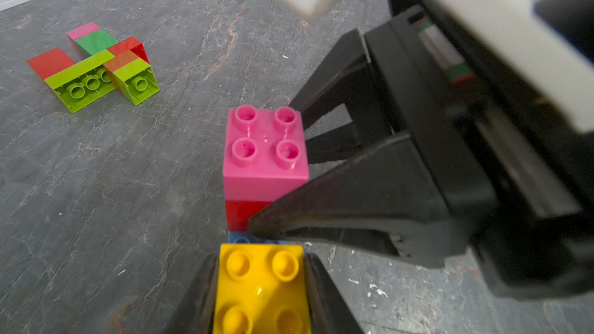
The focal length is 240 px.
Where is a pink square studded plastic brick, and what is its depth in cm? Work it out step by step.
Position in the image: (263, 150)
Edges: (265, 201), (267, 110)
Size in pixels = √((267 − 265)² + (201 − 110)²) = 91 px
Real size ≈ 3.6 cm
Depth = focal length × real size / size in pixels = 240 × 3.6 / 91 = 9.5 cm
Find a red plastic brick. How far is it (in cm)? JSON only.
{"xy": [242, 215], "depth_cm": 11.1}
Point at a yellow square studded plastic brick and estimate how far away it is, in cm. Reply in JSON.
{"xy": [260, 294], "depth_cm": 8.4}
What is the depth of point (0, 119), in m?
0.240
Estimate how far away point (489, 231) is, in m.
0.063
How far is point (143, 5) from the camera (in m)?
0.378
